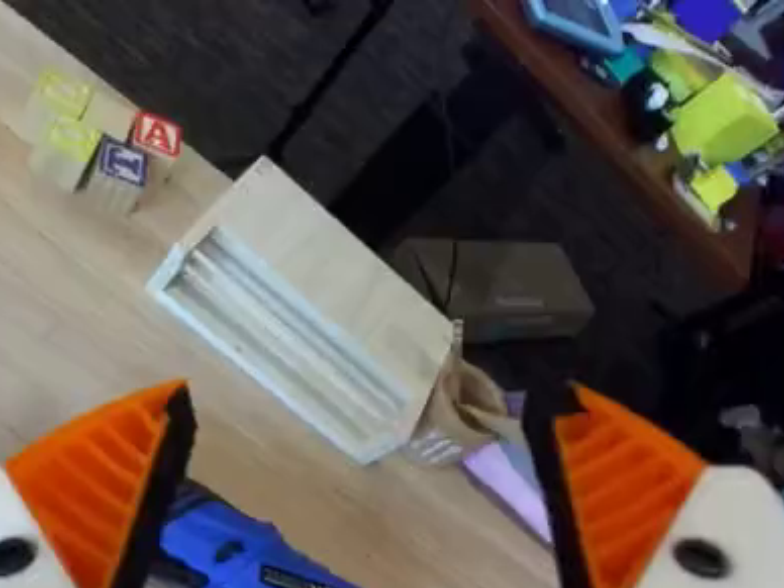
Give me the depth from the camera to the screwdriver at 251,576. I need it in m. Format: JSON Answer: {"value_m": 0.372}
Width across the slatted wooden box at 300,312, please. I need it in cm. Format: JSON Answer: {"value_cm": 12.5}
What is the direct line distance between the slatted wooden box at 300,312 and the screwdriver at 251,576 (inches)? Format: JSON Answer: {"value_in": 6.8}
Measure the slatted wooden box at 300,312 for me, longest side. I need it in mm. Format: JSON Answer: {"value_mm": 188}
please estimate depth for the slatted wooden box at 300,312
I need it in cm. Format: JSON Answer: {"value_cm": 47.2}
